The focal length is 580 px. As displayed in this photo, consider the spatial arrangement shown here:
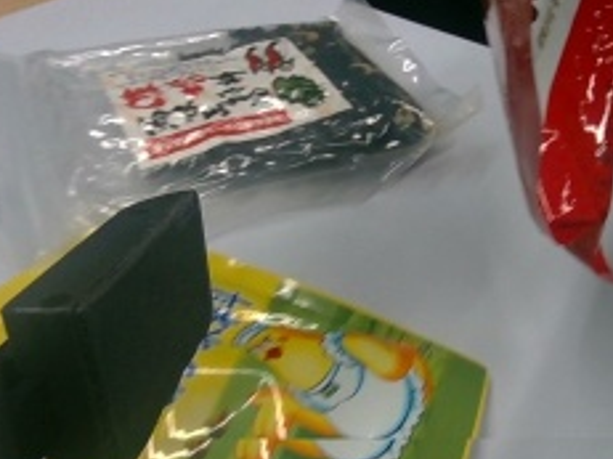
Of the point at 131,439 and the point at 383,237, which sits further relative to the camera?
the point at 383,237

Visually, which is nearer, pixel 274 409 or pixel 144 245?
pixel 144 245

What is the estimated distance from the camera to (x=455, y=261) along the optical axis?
0.289 meters

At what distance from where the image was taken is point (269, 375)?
0.215 m

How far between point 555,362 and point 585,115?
11.9 cm

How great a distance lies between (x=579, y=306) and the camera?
26.8 centimetres

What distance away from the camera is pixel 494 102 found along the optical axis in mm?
406

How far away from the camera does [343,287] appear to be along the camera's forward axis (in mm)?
275

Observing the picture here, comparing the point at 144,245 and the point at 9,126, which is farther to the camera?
the point at 9,126

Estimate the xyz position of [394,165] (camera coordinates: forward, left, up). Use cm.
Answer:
(33.5, -5.2, 3.7)

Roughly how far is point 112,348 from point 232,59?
1.083 feet

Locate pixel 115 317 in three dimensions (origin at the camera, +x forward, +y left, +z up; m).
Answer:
(0.076, 0.023, -0.011)

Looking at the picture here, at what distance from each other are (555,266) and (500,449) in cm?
11.4

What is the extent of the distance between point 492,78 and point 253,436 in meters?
0.339

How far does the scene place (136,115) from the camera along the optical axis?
1.084 ft

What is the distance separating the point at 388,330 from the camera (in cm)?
24.4

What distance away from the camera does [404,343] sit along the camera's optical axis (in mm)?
237
